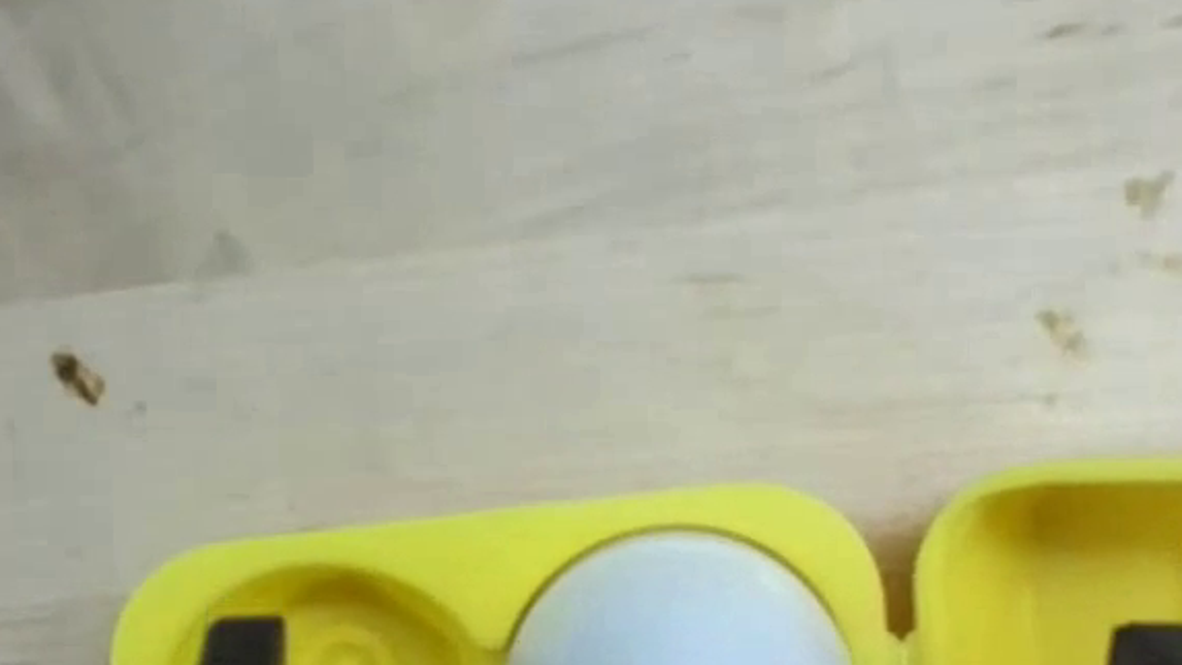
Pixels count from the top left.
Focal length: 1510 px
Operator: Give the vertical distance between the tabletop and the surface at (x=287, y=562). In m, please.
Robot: 0.029
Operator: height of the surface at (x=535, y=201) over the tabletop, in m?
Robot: 0.000
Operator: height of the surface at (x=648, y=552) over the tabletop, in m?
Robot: 0.033
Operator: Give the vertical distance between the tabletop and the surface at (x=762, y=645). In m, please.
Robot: 0.044
